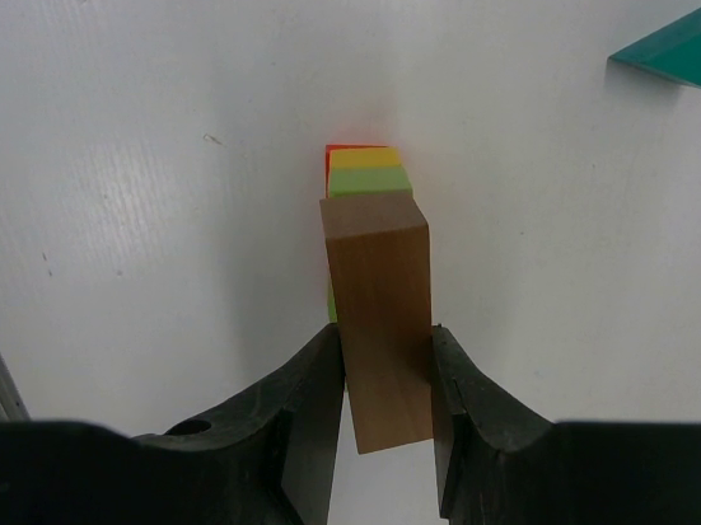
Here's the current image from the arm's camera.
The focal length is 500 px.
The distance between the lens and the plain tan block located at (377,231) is 0.118 meters.
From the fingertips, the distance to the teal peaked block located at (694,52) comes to 0.146 meters.
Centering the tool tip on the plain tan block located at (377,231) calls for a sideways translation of 0.001 meters left.
